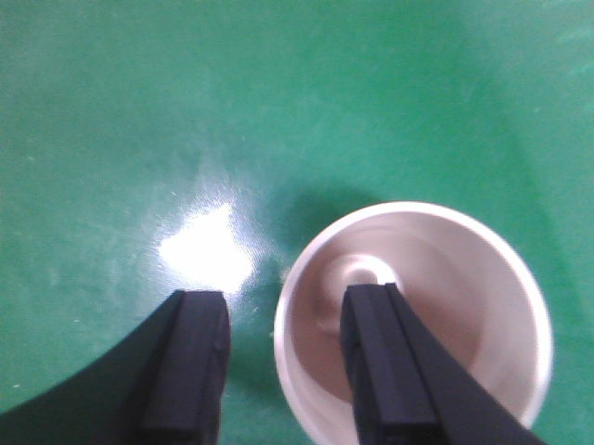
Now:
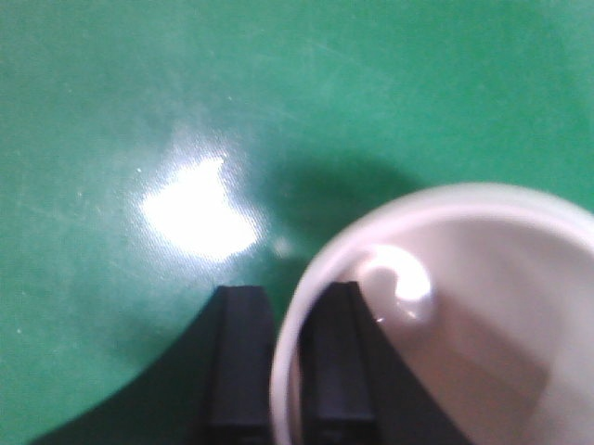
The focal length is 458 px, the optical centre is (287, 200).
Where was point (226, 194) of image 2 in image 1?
[240, 212]
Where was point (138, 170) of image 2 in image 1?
[173, 193]
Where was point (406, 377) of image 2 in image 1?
on the gripper
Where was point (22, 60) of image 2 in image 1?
[86, 112]
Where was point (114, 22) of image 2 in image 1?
[156, 83]
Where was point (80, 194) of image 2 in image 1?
[127, 212]
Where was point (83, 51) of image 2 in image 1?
[133, 104]
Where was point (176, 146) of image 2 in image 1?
[202, 175]
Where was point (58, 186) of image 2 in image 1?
[110, 206]
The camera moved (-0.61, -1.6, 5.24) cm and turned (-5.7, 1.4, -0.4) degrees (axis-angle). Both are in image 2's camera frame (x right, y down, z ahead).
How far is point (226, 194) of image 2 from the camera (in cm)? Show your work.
In image 1: (240, 212)
Lens distortion: small
With the camera's turn undone = (240, 212) rotated by (5.7, -1.4, 0.4) degrees = (229, 166)
Parallax in y = 166 - 194 = -28 px
Pixels from centre = 166 - 200 = -34 px
Depth = (focal length × move down - pixels from centre × move ahead) / parallax = (458 × (-1.6) - (-34) × 5.24) / (-28) = (-732.8 - (-178.16)) / (-28) = -554.64 / (-28) = 19.8 cm
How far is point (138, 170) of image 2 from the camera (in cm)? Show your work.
In image 1: (173, 193)
Lens distortion: small
With the camera's turn undone = (173, 193) rotated by (5.7, -1.4, 0.4) degrees = (160, 146)
Parallax in y = 146 - 170 = -24 px
Pixels from centre = 146 - 200 = -54 px
Depth = (focal length × move down - pixels from centre × move ahead) / parallax = (458 × (-1.6) - (-54) × 5.24) / (-24) = (-732.8 - (-282.96)) / (-24) = -449.84 / (-24) = 18.7 cm
